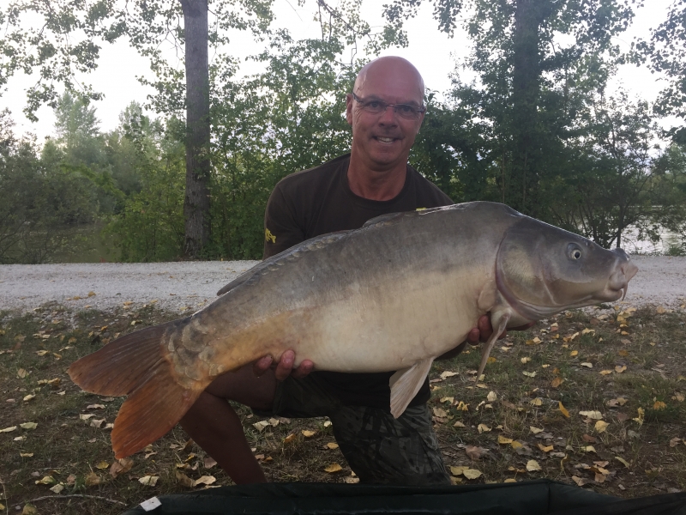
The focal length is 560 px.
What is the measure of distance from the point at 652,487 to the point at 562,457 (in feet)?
1.23

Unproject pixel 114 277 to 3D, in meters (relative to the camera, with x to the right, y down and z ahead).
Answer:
(-3.07, 0.27, 7.54)

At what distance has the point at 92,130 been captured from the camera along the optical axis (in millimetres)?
40219

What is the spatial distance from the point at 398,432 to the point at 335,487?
455 mm

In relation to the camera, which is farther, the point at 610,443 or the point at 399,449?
the point at 610,443

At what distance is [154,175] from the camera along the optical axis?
34.9 feet

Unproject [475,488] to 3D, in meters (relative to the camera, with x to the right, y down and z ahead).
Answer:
(0.40, 0.70, 1.71)

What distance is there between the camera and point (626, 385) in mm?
3297

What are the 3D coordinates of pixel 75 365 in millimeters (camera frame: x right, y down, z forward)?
(-711, 285, 1485)

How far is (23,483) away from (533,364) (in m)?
2.95

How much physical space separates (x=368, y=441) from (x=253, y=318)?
0.80m

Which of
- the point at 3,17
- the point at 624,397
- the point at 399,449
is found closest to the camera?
the point at 399,449

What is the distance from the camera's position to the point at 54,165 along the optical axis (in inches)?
508

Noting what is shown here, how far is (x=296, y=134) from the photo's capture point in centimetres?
962

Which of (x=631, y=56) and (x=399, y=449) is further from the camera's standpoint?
(x=631, y=56)

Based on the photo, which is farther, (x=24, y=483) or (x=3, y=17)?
(x=3, y=17)

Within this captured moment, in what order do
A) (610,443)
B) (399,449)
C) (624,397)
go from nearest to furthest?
(399,449) → (610,443) → (624,397)

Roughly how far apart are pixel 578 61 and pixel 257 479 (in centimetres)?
1000

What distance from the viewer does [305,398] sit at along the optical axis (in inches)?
82.7

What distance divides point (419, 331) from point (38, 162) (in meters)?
12.8

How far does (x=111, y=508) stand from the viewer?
2.20 m

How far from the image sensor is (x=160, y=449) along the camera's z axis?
2705 millimetres

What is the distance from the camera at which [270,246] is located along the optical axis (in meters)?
2.29
